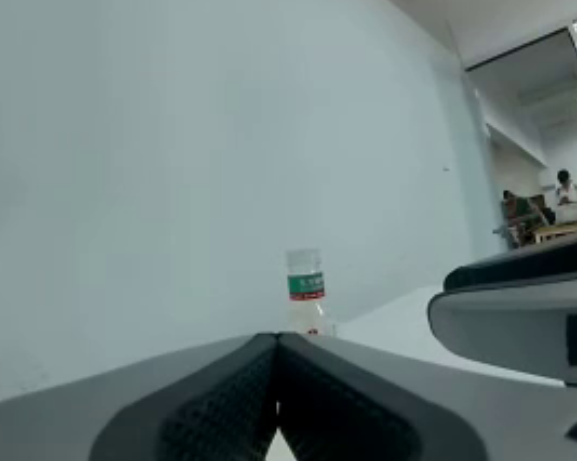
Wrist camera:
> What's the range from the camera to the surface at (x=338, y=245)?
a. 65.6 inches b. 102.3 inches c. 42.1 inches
c.
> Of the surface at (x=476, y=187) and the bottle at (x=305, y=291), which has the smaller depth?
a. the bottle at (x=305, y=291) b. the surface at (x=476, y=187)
a.
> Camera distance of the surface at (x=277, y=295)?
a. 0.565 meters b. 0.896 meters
b.
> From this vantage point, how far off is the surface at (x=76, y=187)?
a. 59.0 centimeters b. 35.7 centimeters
a.
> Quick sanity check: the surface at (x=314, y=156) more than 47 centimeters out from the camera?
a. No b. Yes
b.
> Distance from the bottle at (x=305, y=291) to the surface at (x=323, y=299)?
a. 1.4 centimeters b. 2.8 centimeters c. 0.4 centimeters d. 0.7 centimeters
b.
